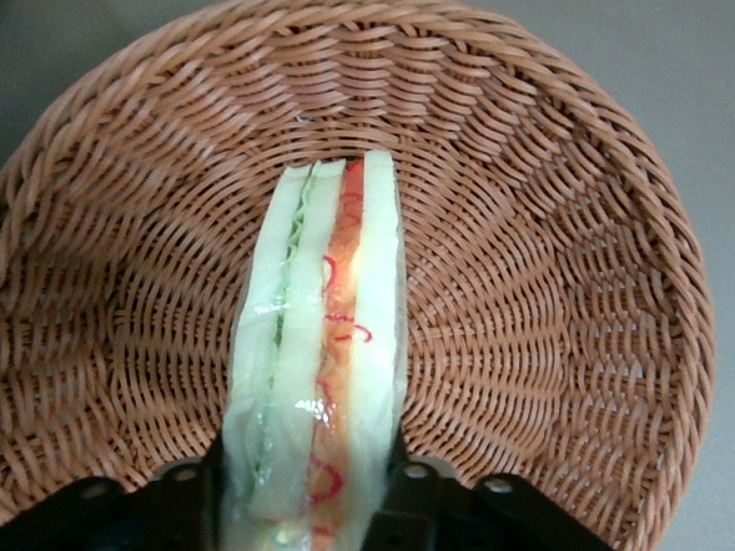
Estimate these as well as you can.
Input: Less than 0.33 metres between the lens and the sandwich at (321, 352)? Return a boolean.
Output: True
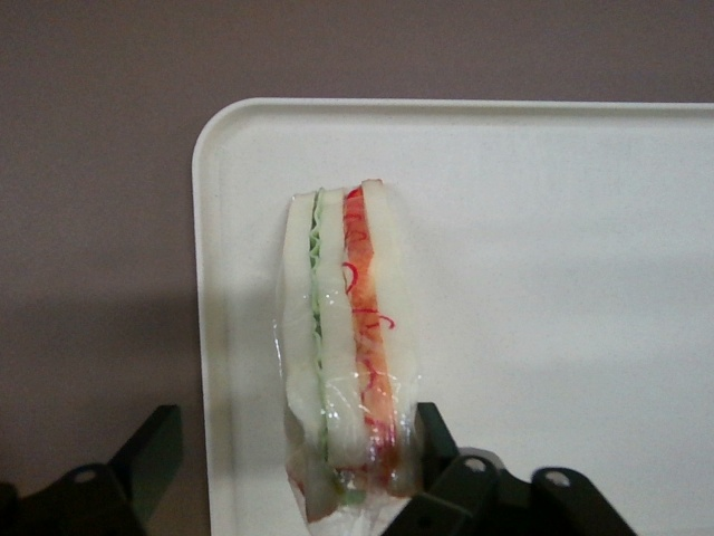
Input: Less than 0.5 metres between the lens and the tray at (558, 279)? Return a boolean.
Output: True
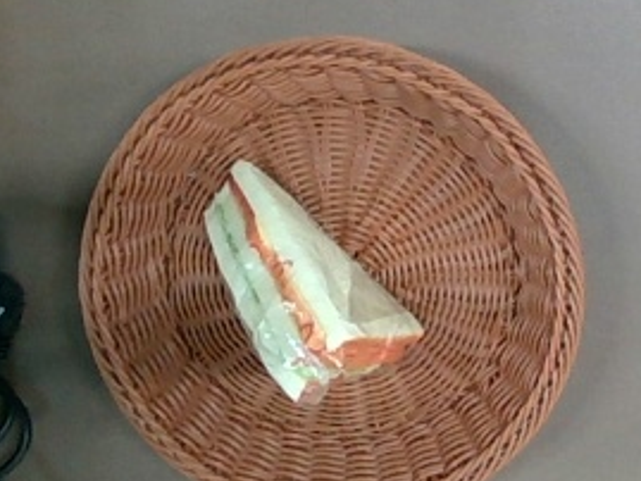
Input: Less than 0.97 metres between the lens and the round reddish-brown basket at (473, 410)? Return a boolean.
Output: True
